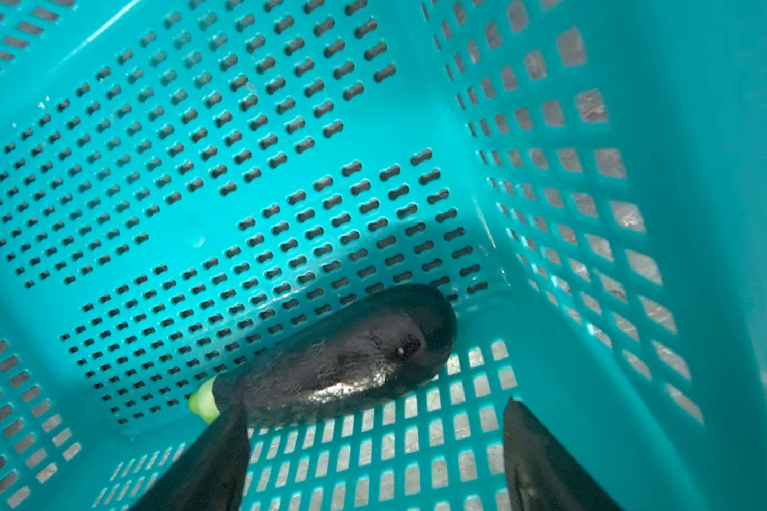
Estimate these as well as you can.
Is the teal basket seen at 197,126 right of the gripper or left of it?
a: right
b: left
b

Tell me whether the jaws would still fall short of the eggplant seen at 377,348 once pushed 30 mm along their axis.
a: No
b: Yes
b

need the TCP aimed at the teal basket seen at 197,126, camera frame up or down?
a: down
b: up
b

